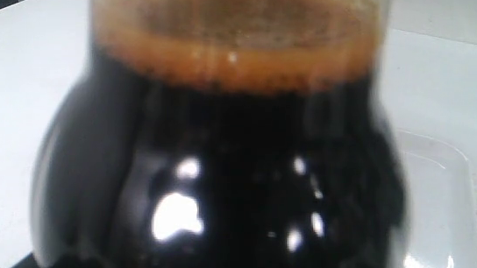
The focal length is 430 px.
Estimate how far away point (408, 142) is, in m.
0.373
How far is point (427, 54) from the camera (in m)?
0.543
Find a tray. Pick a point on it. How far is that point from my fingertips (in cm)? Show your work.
Where the fingertips would meet: at (206, 243), depth: about 12.0 cm
Tray: at (438, 201), depth: about 31.1 cm
Ahead = object depth - fingertip depth = 31.1 - 12.0 = 19.1 cm
Right of the fingertips: about 16.8 cm
Down from the fingertips: about 2.0 cm
Distance = sqrt(ahead^2 + right^2 + down^2) = sqrt(19.1^2 + 16.8^2 + 2.0^2) = 25.5 cm
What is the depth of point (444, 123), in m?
0.401
